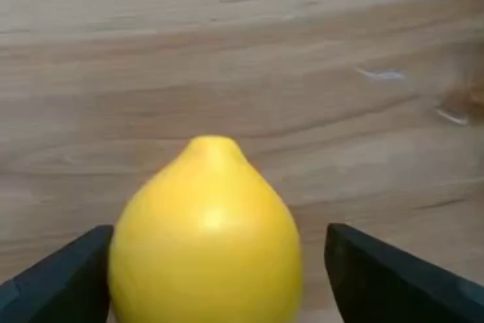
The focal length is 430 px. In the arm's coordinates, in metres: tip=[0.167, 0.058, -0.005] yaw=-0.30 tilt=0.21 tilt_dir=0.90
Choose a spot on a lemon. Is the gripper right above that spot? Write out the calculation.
Lemon: pixel (206, 260)
Where the gripper would land: (224, 242)
Error right in the image ≈ -0.008 m
Error up in the image ≈ 0.005 m (measured in the arm's xy plane; from this camera angle, the point appears below the landing spot)
Image right, in the arm's axes = (cos(yaw), sin(yaw)) = (cos(-0.30), sin(-0.30)) = (0.955, -0.296)
Image up, in the arm's axes = (-sin(yaw), cos(yaw)) = (0.296, 0.955)
Move = error right * image right + error up * image up = -0.008 * (0.955, -0.296) + 0.005 * (0.296, 0.955) = (-0.006, 0.007) m
Target = tip + move = (0.167, 0.058) + (-0.006, 0.007) = (0.161, 0.065) m
Length of the move = sqrt((-0.006)^2 + 0.007^2) = 0.009 m
Lined up (within 0.02 m)? 0.009 < 0.02, so yes
